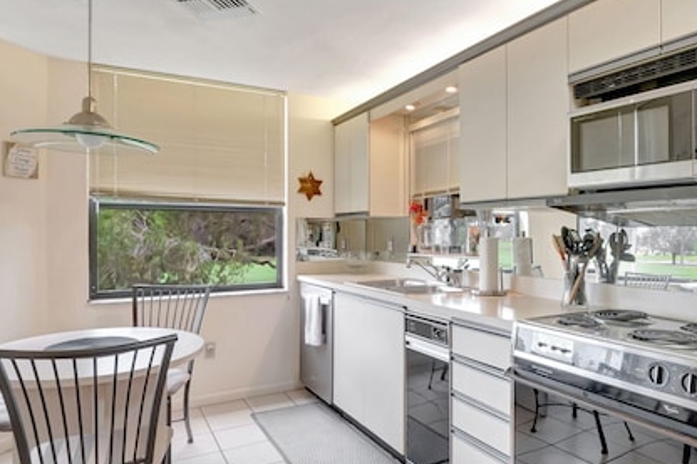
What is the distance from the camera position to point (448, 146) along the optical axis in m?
3.32

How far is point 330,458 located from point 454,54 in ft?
8.46

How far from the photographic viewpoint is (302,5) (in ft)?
8.32

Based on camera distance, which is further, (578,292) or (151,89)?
(151,89)

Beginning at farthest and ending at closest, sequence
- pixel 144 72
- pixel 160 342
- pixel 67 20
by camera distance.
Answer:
pixel 144 72, pixel 67 20, pixel 160 342

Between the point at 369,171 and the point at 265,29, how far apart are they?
1312 millimetres

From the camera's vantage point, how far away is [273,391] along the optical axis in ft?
13.3

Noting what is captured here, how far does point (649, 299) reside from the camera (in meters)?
2.03

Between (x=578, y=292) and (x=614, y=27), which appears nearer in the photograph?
(x=614, y=27)

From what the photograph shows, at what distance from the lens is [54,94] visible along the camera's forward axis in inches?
138

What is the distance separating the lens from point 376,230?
4.23 metres

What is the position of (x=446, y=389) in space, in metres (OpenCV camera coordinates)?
(0.48, 0.75, 2.30)

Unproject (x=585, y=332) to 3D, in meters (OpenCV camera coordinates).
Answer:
(0.85, 0.36, 1.66)

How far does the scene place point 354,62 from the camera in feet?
11.1

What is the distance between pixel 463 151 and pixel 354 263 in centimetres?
196

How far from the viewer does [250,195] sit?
13.3ft

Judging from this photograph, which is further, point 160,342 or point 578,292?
point 578,292

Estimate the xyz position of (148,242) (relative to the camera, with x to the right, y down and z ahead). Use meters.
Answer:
(-1.50, 0.07, 3.87)

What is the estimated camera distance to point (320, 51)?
10.4ft

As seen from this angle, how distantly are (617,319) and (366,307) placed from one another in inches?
59.6

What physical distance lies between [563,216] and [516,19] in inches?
45.0

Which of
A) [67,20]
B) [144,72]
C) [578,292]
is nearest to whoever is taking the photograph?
[578,292]

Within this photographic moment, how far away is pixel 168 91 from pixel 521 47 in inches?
104
